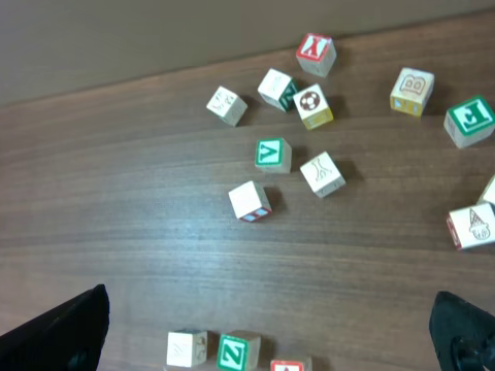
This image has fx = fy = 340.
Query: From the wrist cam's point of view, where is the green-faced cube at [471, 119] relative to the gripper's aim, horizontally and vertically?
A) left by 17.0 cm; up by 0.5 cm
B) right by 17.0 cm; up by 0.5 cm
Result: B)
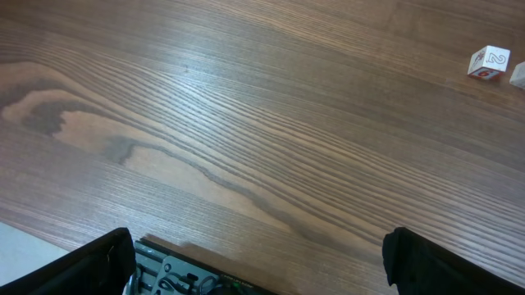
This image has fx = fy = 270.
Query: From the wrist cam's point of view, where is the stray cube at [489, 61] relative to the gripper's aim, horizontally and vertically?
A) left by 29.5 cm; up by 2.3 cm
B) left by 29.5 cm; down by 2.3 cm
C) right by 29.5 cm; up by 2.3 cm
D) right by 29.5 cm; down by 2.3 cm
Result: C)
